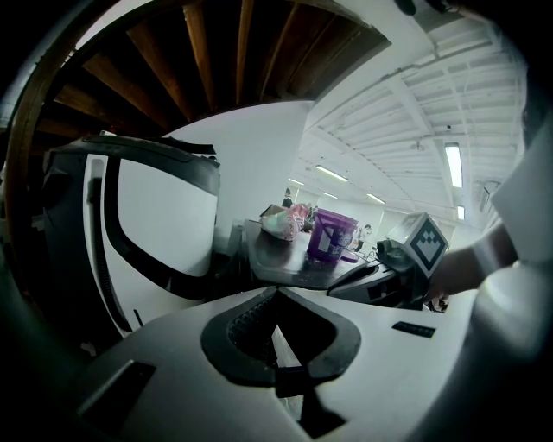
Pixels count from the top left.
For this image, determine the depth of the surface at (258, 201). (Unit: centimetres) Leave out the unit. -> 167
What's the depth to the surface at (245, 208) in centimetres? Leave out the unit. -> 165
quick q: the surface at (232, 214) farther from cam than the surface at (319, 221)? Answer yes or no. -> Yes.
